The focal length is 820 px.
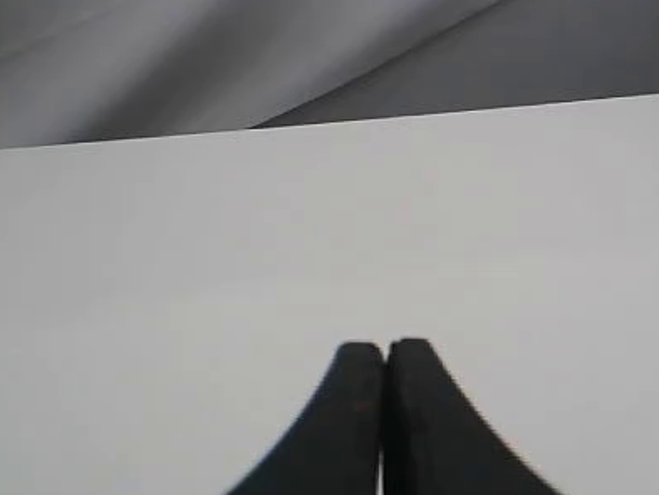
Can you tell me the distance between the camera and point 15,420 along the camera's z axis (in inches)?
16.95

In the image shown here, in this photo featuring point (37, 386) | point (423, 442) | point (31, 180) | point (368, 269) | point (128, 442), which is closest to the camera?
point (423, 442)

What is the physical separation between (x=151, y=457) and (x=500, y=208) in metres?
0.29

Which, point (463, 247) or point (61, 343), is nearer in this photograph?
point (61, 343)

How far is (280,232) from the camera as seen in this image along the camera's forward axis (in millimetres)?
570

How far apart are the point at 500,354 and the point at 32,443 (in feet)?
0.78

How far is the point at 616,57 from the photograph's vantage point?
1.02 meters

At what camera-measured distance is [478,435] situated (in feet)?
0.29

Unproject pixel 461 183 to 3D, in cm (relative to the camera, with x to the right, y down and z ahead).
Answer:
(9.9, -4.8, 61.2)

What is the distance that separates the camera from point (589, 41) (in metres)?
1.00

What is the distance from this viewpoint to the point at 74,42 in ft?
3.05

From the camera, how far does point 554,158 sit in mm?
636

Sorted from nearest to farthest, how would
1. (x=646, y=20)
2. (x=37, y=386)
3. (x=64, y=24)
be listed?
(x=37, y=386), (x=64, y=24), (x=646, y=20)

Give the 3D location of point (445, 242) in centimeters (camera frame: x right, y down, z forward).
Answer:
(7.7, -0.3, 54.2)

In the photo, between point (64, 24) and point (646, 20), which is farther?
point (646, 20)

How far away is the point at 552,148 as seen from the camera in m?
0.65

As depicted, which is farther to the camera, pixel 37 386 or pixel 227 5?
pixel 227 5

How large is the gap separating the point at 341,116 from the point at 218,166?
0.38 meters

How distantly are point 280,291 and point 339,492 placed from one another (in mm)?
433

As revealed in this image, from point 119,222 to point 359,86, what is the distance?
475mm

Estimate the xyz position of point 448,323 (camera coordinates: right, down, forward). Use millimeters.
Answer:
(67, 43, 465)

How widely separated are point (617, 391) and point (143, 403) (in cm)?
23.9

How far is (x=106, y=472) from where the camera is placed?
39.4 cm
